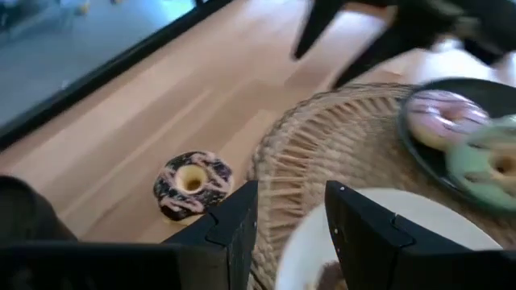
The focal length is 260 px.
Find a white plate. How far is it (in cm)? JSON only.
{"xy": [309, 250], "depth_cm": 23.0}
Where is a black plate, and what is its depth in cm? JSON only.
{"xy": [493, 95], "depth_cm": 32.6}
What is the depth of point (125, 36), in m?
2.211
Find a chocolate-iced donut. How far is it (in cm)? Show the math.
Location: (194, 181)
Opposite edges: (157, 198), (230, 168)
Size in the image = √((230 − 157)² + (198 − 168)²) = 79 px
True size ≈ 7.7 cm
Distance = focal length × true size / size in the image = 260 × 7.7 / 79 = 25.3 cm
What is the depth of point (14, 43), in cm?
213.6
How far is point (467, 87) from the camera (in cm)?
33.4
